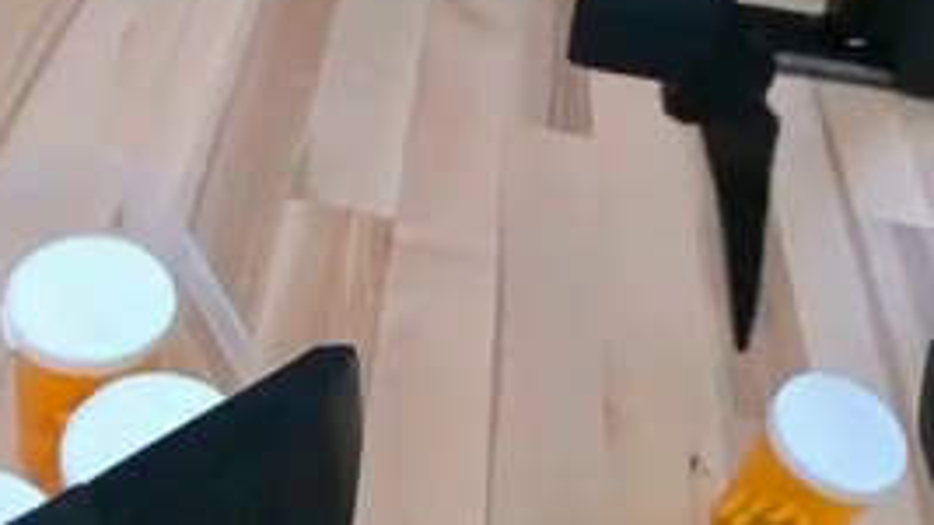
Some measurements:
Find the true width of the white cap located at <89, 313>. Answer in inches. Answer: Approximately 1.8 inches.
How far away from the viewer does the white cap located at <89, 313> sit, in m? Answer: Close to 0.310 metres.
